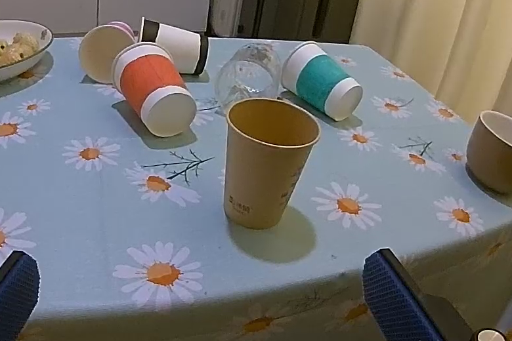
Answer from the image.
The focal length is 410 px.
If a horizontal line sweeps down the photo from its top edge, which would it touch first, the tan paper cup at x=254, y=196 or the teal-banded cup at x=312, y=75?
A: the tan paper cup B: the teal-banded cup
Answer: B
Which fits the blank to make this false, farther from or closer to: 'the tan paper cup at x=254, y=196 is ___ the camera than the teal-banded cup at x=312, y=75'?
A: farther from B: closer to
Answer: A
To guard the orange-banded cup at x=148, y=78 against a sideways collision with the teal-banded cup at x=312, y=75, on which side of the orange-banded cup at x=148, y=78 should a bumper go, right or left?
A: left B: right
Answer: B
Using a depth slice that isolates whichever of the teal-banded cup at x=312, y=75 and the tan paper cup at x=254, y=196 is nearer, would the slice exclude the tan paper cup at x=254, y=196?
A: yes B: no
Answer: B
Ranking the objects by how close they appear to the image's bottom edge, closest first, does the orange-banded cup at x=148, y=78 rank above the tan paper cup at x=254, y=196?
A: yes B: no
Answer: B
Would moving the orange-banded cup at x=148, y=78 rightward in the camera view bring it horizontally closer to the tan paper cup at x=254, y=196?
A: no B: yes
Answer: B
